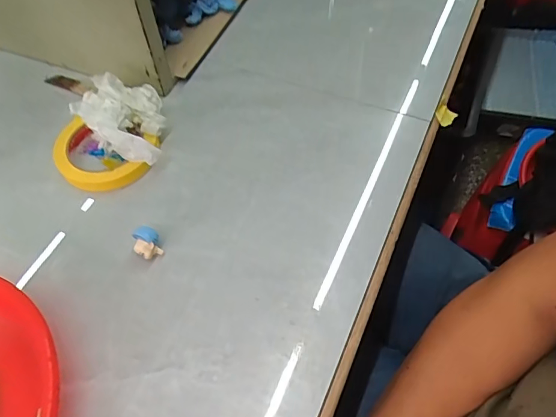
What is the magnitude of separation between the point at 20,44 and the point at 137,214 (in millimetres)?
298

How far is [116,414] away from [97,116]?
277 mm

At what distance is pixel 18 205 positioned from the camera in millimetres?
449

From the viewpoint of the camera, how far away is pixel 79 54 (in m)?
0.524

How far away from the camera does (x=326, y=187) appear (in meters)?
0.453

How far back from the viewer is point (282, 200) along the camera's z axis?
445mm

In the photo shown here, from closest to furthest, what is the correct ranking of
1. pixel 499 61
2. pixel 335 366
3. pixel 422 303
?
pixel 335 366, pixel 422 303, pixel 499 61

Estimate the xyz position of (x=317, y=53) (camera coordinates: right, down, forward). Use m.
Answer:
(0.081, -0.315, 0.922)

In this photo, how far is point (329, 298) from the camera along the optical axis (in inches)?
15.09

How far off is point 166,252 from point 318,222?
144 mm

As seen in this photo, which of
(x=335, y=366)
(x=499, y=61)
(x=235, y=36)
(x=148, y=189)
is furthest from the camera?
(x=499, y=61)

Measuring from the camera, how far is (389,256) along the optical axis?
417 mm

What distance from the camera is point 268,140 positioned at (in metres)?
0.481

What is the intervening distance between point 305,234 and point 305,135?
0.375 feet

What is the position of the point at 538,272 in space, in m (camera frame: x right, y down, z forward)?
(0.209, 0.051, 0.363)

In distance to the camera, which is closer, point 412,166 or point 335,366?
point 335,366

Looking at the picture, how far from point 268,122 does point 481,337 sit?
11.73 inches

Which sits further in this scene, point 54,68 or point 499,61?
point 499,61

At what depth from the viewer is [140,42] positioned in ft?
1.533

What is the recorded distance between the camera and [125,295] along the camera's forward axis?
0.396 metres

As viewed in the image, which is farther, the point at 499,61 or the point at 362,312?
the point at 499,61

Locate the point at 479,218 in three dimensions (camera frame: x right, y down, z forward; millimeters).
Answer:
(363, 18, 814)

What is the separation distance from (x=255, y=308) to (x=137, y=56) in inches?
11.81
